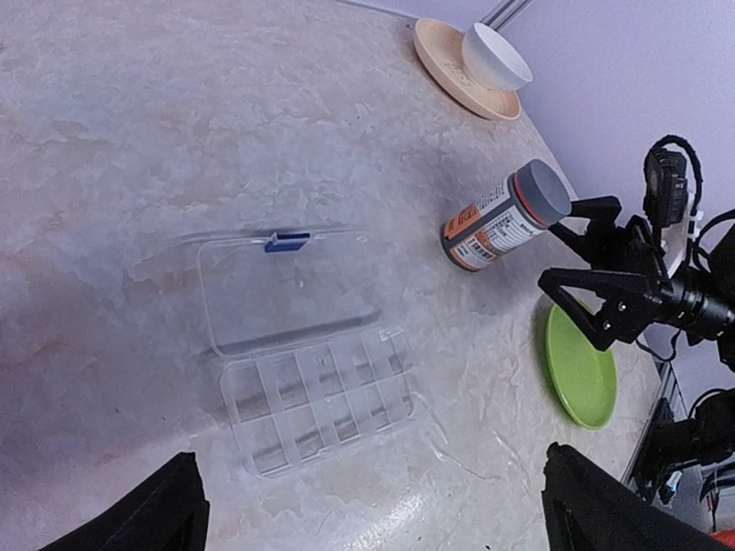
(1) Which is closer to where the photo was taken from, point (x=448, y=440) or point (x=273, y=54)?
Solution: point (x=448, y=440)
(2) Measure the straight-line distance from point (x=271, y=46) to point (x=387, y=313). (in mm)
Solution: 276
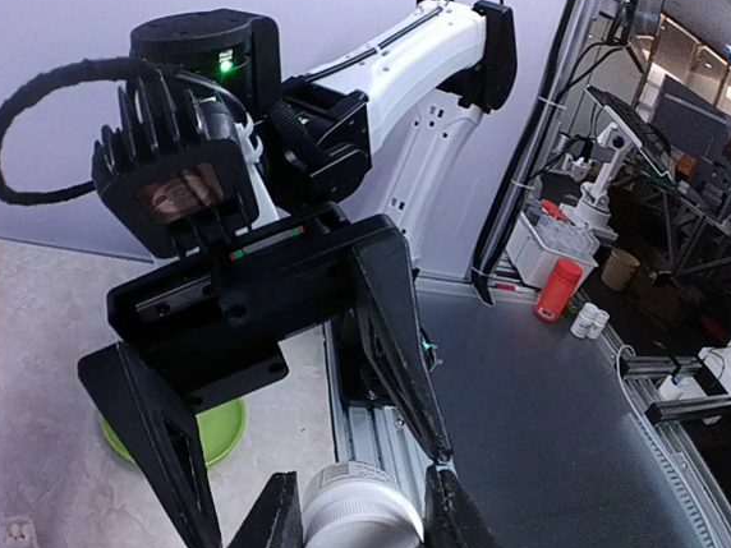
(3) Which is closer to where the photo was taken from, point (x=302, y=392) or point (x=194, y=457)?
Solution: point (x=194, y=457)
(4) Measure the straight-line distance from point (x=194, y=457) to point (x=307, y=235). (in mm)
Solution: 92
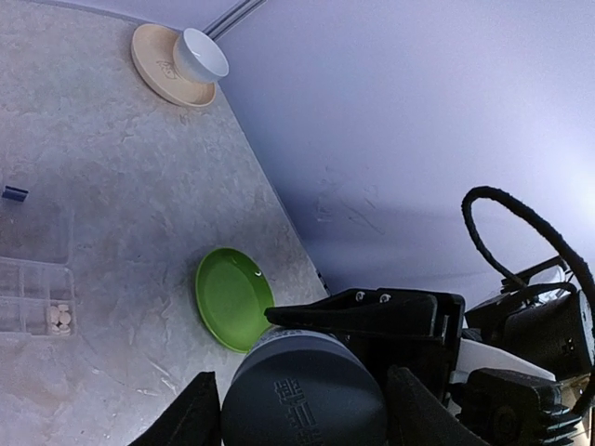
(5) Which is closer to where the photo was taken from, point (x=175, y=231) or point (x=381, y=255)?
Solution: point (x=175, y=231)
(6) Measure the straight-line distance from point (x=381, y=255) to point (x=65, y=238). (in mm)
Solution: 616
